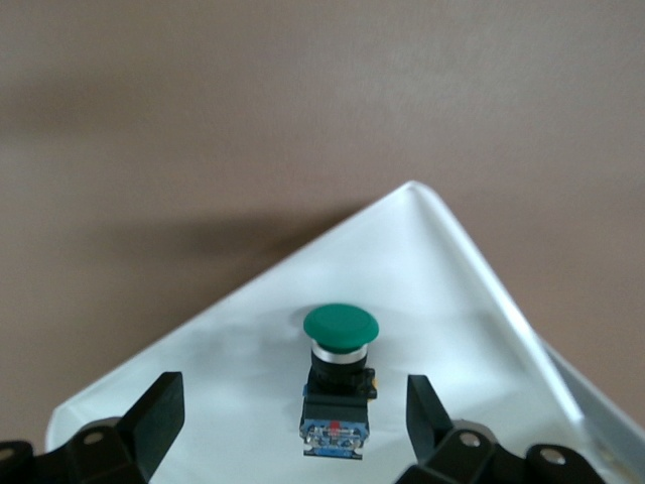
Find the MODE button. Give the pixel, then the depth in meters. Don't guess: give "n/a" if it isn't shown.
n/a

Check if the green button is closer to camera than the spot at pixel (386, 70). (Y/N)
Don't guess: give "n/a" if it isn't shown.
Y.

Where along the depth axis is the spot at pixel (413, 455), counting from the camera? Measure in meters.
0.250m.

distance from camera to the spot at pixel (33, 69)? Measure in meters.
0.279m.

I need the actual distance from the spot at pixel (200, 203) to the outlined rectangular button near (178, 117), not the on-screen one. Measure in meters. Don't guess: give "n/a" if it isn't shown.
n/a

